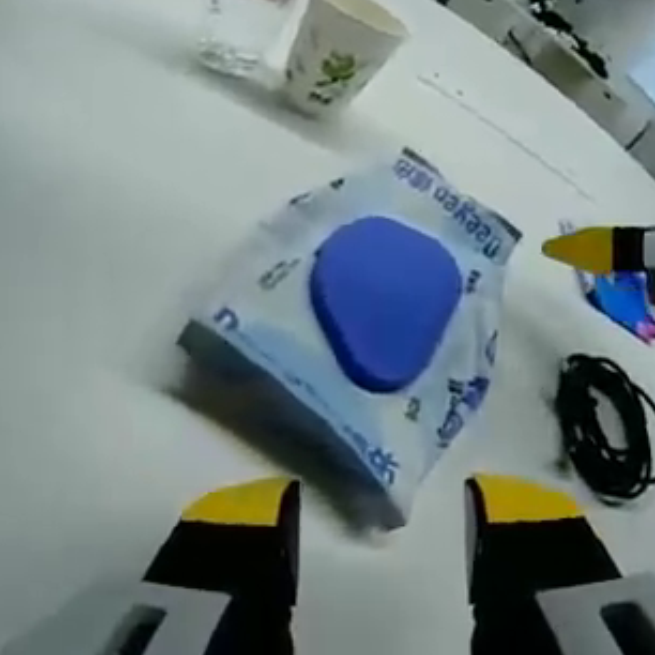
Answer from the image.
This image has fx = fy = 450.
- Judging from the image, how far is the paper cup at (349, 35) from the small blue tissue pack at (349, 317), in centimeters? Return JSON.
- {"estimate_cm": 17.2}
- Can you estimate how wide the small blue tissue pack at (349, 317) actually is, in centimeters? Return JSON.
- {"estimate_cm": 13.0}
- what depth is the small blue tissue pack at (349, 317) at
Measure in centimeters. Return JSON.
- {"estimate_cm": 19.0}
- What's the camera depth reading for the paper cup at (349, 35), in centimeters? Return JSON.
- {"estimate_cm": 24.3}
